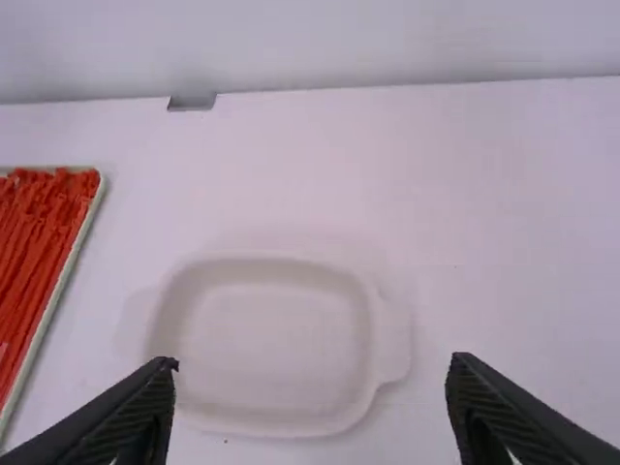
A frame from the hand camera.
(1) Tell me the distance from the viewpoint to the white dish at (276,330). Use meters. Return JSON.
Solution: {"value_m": 0.336}
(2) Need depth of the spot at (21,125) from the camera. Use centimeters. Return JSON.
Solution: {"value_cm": 52.2}
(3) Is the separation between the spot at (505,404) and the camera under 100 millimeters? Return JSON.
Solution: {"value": true}
